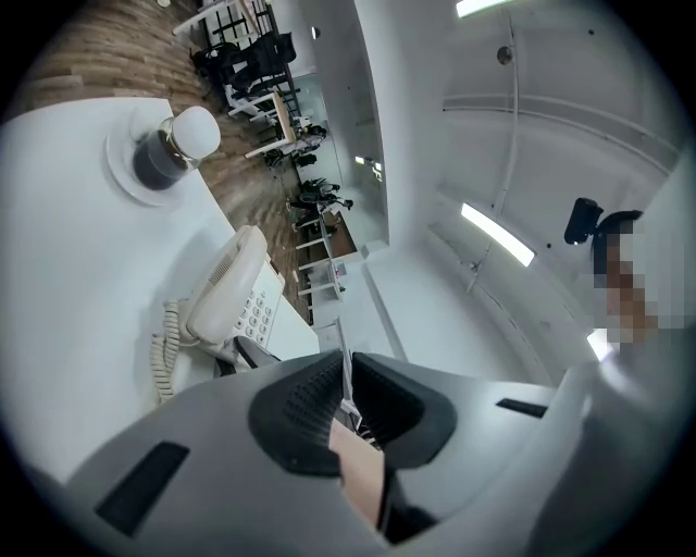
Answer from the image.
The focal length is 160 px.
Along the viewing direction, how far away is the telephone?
approx. 0.15 m
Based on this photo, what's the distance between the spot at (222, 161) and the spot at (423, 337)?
approx. 3.43 m
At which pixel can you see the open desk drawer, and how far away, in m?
no open desk drawer in this image
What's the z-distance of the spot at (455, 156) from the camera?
approx. 2.14 m
